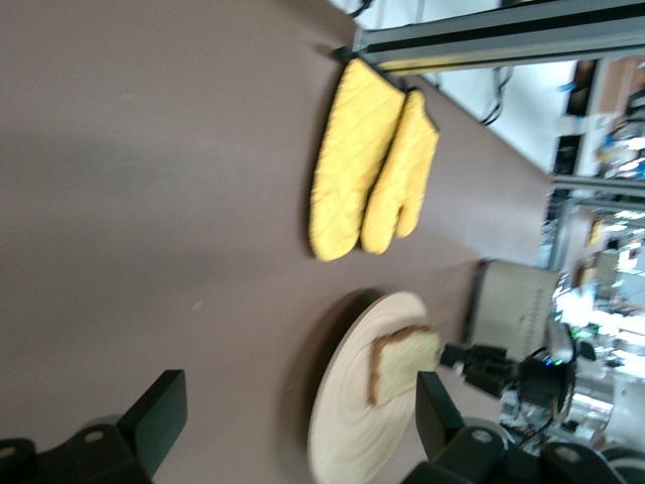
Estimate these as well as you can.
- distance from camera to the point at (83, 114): 258 millimetres.
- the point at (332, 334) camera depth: 525 millimetres.
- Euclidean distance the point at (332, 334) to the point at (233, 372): 162 millimetres.
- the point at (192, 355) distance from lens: 360 millimetres.
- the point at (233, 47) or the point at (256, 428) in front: The point at (233, 47).
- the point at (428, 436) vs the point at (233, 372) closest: The point at (428, 436).
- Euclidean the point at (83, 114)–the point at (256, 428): 358 millimetres.
